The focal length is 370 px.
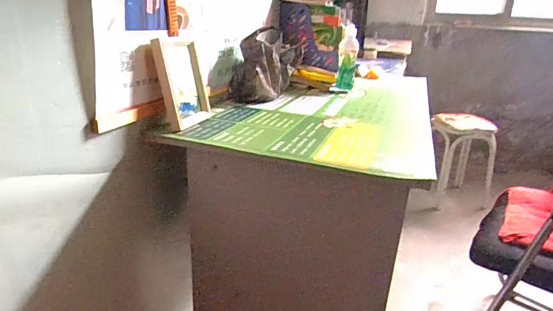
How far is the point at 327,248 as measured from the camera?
853mm

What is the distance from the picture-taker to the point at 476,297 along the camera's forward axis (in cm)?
144.4

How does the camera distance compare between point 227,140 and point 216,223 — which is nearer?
point 227,140

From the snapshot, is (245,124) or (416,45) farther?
(416,45)

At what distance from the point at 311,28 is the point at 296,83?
215 millimetres

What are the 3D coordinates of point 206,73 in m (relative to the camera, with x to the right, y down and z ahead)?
(-0.177, -0.207, 0.938)

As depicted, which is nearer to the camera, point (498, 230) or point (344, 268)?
point (344, 268)

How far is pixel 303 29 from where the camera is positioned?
1357 mm

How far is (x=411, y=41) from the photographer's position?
83.82 inches

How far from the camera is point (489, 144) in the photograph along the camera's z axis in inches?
68.95

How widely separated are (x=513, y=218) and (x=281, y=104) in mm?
793

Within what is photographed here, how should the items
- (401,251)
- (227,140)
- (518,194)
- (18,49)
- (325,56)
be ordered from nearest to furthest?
(18,49) → (227,140) → (518,194) → (325,56) → (401,251)

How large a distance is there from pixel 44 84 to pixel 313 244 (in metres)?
0.622

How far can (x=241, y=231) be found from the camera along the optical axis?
904 mm

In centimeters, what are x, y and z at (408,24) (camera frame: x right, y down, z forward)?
(74.8, -74.3, 210.7)

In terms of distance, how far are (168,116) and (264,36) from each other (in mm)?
598

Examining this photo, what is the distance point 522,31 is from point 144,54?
1831 mm

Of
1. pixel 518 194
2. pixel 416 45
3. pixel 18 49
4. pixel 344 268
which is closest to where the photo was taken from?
pixel 18 49

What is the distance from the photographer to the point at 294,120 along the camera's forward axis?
3.055 ft

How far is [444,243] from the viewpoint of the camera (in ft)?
5.321

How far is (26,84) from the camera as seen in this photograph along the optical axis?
545mm

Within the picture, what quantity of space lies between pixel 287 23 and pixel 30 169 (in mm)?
1030

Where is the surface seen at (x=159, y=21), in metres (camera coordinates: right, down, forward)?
(-0.243, -0.277, 0.770)
